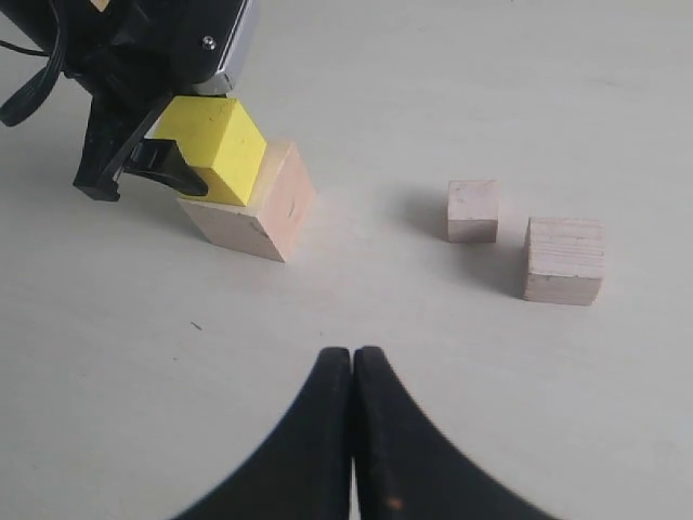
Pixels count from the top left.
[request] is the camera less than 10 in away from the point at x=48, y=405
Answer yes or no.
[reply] No
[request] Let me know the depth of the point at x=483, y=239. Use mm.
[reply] Approximately 457 mm
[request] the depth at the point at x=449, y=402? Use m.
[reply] Approximately 0.401 m
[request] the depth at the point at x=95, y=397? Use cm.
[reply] Approximately 46.4 cm
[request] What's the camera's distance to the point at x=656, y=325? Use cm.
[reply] Approximately 39.9 cm
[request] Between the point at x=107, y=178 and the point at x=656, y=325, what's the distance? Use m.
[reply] Approximately 0.397 m
